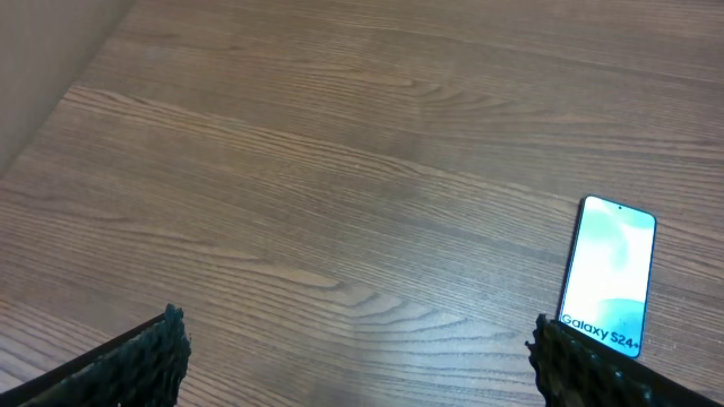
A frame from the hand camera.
Operator: Checking: how far is the spot at pixel (149,306) from my camera right now? (Unit: centimetres)
Robot: 38.9
Operator: If you stretched a string from the spot at pixel (337,279) straight to the spot at pixel (89,123), how long would it be? (Unit: centimetres)
Robot: 40.2
Operator: The spot at pixel (94,334) further away than the spot at pixel (89,123)? Write 1 for yes and 0 for no.
Robot: 0
Operator: What distance is the spot at pixel (337,279) from the camera at? (Unit: centimetres)
Robot: 39.1
